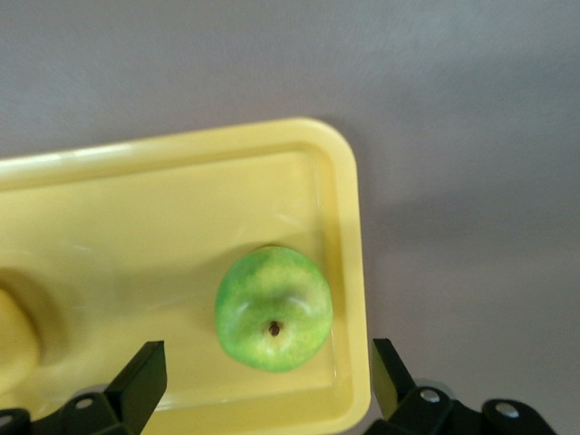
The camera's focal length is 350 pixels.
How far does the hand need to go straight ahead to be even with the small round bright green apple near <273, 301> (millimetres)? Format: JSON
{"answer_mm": 47}
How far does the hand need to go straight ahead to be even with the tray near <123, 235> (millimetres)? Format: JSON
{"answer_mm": 94}
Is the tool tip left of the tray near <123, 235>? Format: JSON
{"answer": false}
